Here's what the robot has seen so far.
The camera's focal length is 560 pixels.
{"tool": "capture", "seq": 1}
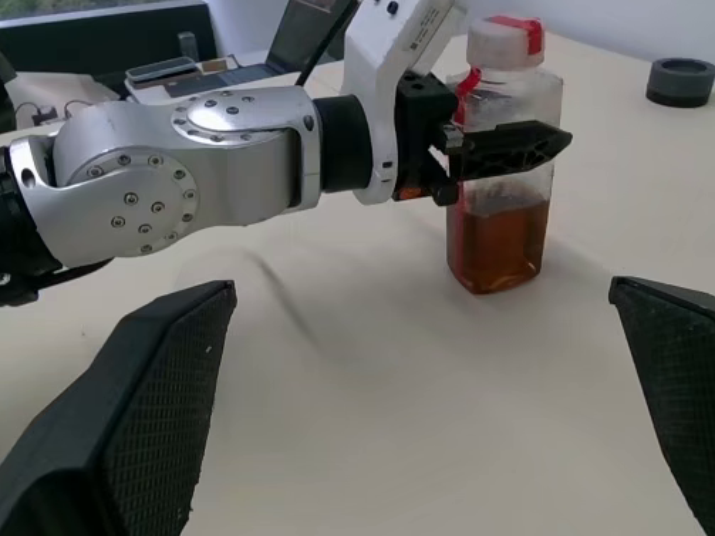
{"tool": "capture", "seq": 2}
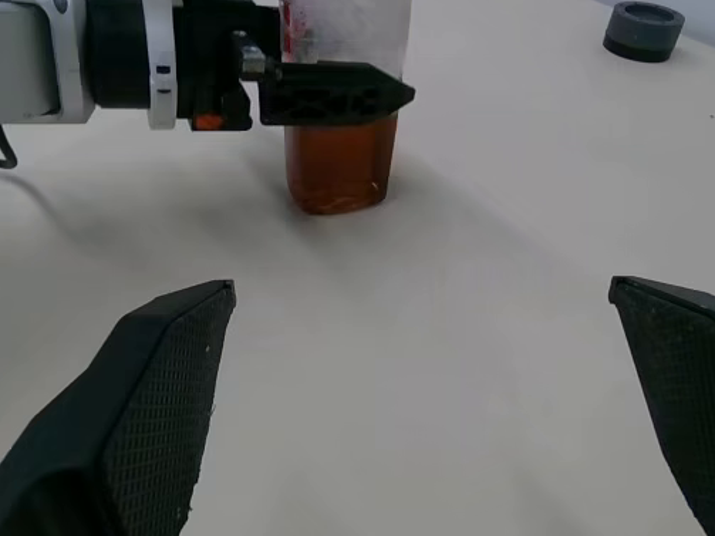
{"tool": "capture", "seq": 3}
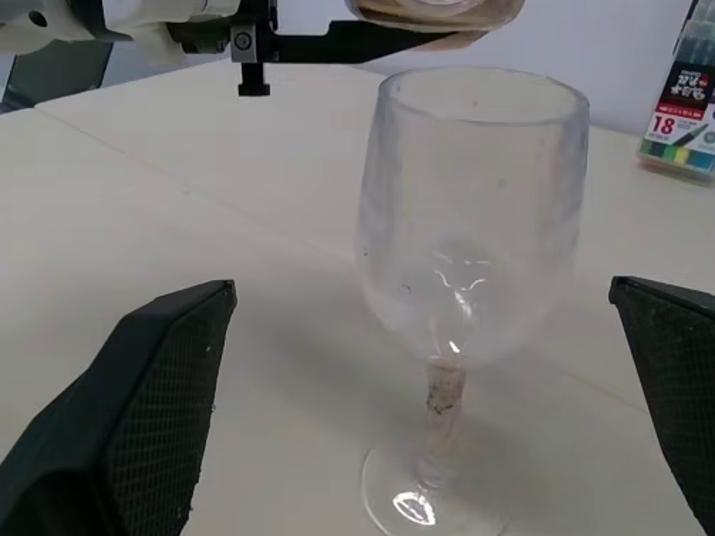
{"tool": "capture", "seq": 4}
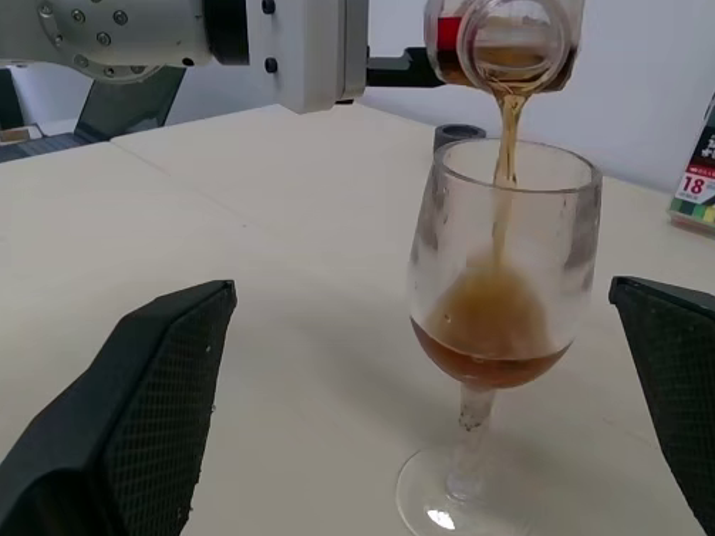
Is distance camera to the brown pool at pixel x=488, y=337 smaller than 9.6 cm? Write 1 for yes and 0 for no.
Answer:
0
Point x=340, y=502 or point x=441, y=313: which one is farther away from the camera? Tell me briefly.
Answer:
Point x=340, y=502, by depth.
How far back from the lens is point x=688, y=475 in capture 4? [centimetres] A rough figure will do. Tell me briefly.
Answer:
The depth is 8 cm.
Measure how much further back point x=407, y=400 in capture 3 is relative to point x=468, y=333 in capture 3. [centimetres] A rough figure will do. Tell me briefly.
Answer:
10 cm, approximately.
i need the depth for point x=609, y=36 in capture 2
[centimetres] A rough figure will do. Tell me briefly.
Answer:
Roughly 53 cm.
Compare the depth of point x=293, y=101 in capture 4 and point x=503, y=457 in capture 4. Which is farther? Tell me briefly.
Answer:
The farther one is point x=503, y=457 in capture 4.
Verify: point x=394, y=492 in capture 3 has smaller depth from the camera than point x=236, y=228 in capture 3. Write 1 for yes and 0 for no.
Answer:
1
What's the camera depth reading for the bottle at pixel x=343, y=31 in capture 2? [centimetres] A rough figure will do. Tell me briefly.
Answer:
Its depth is about 25 cm.
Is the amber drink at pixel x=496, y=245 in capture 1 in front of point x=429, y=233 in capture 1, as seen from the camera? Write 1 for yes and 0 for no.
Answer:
1
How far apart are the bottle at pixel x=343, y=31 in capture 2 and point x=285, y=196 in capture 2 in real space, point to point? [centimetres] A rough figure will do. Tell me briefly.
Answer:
Roughly 10 cm.
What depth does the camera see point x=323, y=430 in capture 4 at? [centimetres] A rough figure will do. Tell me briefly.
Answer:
Roughly 31 cm from the viewpoint.
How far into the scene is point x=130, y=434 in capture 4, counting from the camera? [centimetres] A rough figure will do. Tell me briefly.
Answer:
Its depth is about 6 cm.
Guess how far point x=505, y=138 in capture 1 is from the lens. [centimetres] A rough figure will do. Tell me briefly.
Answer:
28 cm, roughly.
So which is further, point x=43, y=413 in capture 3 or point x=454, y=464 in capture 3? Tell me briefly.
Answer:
The farther one is point x=454, y=464 in capture 3.
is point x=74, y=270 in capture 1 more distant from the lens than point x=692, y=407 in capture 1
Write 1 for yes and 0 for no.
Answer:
1
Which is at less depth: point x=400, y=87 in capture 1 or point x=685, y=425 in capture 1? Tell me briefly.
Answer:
Looks like point x=685, y=425 in capture 1.
